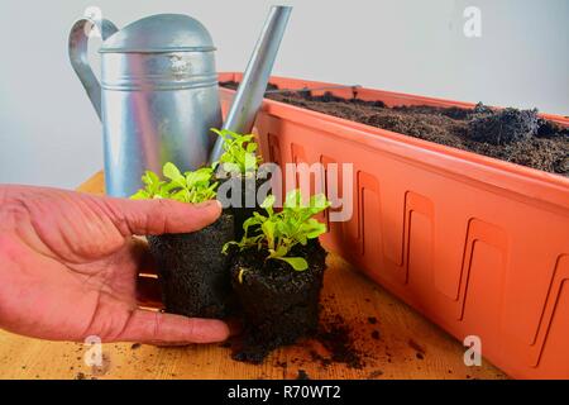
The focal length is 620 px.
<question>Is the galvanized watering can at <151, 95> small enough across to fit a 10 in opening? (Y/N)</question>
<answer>Y.</answer>
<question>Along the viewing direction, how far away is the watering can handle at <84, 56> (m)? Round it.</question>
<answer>0.84 m.</answer>
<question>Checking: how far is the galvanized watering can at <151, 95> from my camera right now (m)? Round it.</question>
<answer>0.75 m.</answer>
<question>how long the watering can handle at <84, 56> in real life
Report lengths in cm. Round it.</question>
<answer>14 cm.</answer>
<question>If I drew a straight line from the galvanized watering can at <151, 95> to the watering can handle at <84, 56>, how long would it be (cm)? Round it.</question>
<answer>16 cm.</answer>
